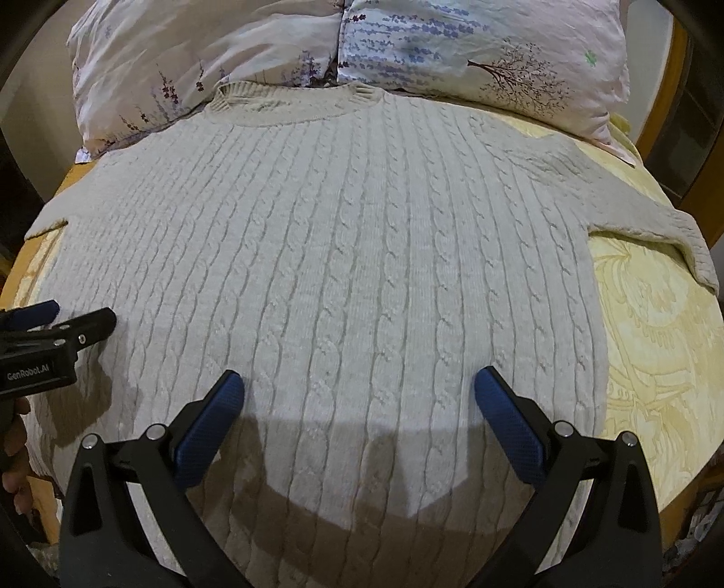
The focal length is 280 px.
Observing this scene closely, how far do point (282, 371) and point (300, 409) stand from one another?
1.9cm

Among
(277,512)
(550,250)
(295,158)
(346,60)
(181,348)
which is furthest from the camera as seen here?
(346,60)

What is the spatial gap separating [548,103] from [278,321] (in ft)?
1.241

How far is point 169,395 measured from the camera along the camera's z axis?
104 mm

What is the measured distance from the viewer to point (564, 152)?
0.187 m

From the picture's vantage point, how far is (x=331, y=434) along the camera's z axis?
0.323 ft

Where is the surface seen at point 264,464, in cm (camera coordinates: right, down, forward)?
(-3.9, 6.8, 9.2)

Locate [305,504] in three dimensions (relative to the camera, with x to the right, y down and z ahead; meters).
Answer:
(-0.022, 0.081, 0.084)

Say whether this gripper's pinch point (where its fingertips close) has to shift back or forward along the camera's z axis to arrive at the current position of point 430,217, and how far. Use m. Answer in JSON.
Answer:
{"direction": "forward", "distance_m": 0.026}

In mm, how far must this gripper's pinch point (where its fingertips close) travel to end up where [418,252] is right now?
67

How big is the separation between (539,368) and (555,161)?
192 mm

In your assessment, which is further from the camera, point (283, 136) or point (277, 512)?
point (283, 136)

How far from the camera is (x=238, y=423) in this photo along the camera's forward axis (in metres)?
0.100

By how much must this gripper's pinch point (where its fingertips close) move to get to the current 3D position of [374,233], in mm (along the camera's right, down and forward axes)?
(6, -70, 20)

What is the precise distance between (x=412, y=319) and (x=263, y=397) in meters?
0.074

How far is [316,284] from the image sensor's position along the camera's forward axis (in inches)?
5.23

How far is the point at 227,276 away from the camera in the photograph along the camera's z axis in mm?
139

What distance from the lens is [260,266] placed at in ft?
0.458

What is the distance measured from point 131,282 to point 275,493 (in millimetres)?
156

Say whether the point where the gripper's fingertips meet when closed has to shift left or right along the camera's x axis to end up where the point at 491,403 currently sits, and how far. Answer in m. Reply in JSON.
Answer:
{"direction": "right", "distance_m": 0.047}

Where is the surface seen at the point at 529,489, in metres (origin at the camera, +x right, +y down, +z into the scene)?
(0.071, 0.083, 0.081)

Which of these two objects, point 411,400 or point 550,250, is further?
point 550,250

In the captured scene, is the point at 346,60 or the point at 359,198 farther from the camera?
the point at 346,60

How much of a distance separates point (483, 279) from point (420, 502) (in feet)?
0.354

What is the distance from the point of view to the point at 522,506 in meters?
0.077

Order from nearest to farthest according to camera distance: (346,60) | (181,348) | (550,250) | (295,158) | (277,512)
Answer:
1. (277,512)
2. (181,348)
3. (550,250)
4. (295,158)
5. (346,60)

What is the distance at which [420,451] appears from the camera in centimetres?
9.4
